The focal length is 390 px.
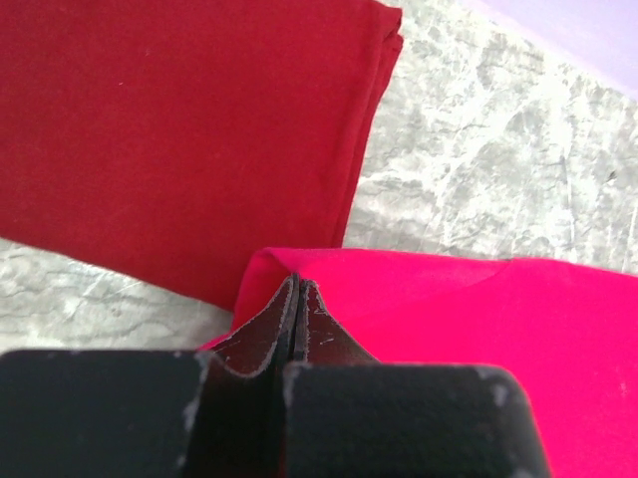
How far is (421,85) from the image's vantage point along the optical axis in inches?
11.25

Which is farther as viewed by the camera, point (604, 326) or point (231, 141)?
point (604, 326)

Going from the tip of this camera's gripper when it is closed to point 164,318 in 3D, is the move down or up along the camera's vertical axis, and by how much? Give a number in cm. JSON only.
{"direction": "down", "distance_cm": 2.4}

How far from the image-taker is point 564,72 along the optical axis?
0.34m

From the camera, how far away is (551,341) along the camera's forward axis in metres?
0.29

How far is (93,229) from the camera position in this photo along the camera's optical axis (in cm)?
18.3

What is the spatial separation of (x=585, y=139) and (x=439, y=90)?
6.26 inches

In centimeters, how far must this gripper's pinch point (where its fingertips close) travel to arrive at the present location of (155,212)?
9.1

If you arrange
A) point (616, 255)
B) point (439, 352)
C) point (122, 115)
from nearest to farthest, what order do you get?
point (122, 115), point (439, 352), point (616, 255)

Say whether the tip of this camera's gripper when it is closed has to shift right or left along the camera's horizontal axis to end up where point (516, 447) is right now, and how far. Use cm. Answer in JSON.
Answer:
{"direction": "right", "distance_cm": 2.1}

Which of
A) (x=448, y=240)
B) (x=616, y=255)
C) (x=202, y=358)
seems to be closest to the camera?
(x=202, y=358)

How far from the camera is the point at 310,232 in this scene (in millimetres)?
226

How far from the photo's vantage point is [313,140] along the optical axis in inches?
9.10

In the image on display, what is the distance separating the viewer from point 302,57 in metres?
0.23

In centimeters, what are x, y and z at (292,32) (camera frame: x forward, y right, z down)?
(23.1, -1.5, -12.5)

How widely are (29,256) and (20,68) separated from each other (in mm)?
89

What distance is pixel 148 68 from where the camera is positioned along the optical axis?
19.8cm

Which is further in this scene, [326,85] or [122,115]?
[326,85]

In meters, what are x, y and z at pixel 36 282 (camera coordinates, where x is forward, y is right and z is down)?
(0.191, -0.139, 0.020)

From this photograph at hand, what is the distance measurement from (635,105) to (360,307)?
1.191 ft

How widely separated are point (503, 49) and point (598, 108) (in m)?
0.12

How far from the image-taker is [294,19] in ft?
0.76

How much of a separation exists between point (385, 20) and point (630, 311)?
0.30m

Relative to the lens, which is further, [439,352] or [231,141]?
[439,352]

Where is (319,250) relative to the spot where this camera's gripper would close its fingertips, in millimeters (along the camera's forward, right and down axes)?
(71, 7, -13)

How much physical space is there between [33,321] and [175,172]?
10.0cm

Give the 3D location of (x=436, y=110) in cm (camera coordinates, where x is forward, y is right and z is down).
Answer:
(28.8, 8.8, -9.8)
